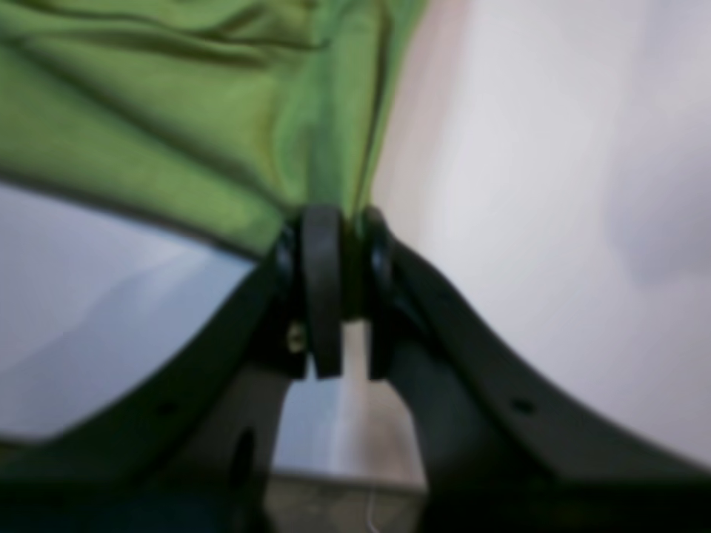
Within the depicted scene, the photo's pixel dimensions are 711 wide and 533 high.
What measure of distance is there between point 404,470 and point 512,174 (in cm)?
10.6

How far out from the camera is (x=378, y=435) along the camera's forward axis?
0.137 m

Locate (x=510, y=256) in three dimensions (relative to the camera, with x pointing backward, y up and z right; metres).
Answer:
(-0.137, 0.003, 0.052)

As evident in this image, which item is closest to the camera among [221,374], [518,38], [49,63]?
[221,374]

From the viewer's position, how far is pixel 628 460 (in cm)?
4.8

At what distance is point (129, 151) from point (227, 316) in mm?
62

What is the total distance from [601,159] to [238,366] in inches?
5.33

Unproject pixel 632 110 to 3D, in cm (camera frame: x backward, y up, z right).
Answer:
(-13.8, 5.2, 9.3)

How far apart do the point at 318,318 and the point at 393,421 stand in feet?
0.209

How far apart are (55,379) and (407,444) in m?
0.112

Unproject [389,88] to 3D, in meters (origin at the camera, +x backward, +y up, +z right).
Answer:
(-0.114, 0.050, 0.009)

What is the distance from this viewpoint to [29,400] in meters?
0.118

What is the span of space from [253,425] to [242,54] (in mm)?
93

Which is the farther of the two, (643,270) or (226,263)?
(643,270)

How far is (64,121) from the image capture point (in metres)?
0.104

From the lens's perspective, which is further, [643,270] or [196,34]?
[643,270]

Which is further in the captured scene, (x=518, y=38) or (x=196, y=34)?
(x=518, y=38)

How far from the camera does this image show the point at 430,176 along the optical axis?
0.129 meters

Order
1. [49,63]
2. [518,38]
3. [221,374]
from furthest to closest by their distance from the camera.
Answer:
1. [518,38]
2. [49,63]
3. [221,374]

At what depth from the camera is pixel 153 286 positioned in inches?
4.69

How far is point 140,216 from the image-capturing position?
0.112m

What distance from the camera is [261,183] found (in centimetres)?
11.1

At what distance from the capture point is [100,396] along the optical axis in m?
0.121
